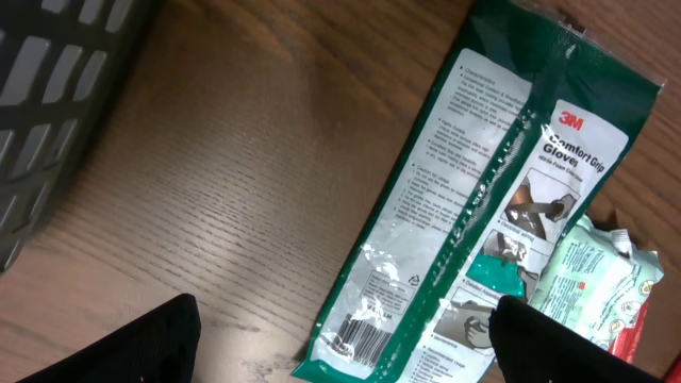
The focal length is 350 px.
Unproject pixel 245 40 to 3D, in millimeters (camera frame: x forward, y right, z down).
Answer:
(212, -61, -93)

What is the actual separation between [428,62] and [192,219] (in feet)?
0.621

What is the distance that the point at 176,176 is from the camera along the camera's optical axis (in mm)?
227

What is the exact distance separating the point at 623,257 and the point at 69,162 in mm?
366

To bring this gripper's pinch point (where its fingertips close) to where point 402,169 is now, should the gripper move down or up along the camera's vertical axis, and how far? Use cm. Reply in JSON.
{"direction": "up", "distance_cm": 4.9}

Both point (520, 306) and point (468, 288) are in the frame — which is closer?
point (520, 306)

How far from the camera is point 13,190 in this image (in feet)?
0.510

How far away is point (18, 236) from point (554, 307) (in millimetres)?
346

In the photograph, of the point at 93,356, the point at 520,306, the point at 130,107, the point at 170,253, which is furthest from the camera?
the point at 170,253

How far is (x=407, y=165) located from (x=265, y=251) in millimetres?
115

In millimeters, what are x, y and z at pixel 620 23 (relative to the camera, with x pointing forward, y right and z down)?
(231, 188, -114)

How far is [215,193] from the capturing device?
23.2cm

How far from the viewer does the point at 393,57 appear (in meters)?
0.222

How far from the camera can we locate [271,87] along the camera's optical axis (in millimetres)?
219

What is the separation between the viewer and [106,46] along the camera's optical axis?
165 mm

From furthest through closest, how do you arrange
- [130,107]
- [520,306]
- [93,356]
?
[130,107] > [520,306] > [93,356]

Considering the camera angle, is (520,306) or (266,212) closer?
(520,306)

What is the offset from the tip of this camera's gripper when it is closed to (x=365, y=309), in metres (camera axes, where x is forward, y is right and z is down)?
(0.152, 0.017, 0.050)

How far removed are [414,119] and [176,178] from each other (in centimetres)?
16.3

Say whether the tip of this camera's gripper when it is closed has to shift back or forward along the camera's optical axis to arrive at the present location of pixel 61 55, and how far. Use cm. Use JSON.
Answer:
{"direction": "forward", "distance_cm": 3.9}

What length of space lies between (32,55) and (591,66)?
28.6 cm

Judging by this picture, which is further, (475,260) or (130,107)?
(475,260)

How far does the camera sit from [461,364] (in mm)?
254

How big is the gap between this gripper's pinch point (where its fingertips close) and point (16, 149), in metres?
0.150

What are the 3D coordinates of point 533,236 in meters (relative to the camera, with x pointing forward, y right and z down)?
(0.233, 0.129, 0.030)

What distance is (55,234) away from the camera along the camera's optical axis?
0.228 metres

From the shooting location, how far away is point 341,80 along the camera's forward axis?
0.222m
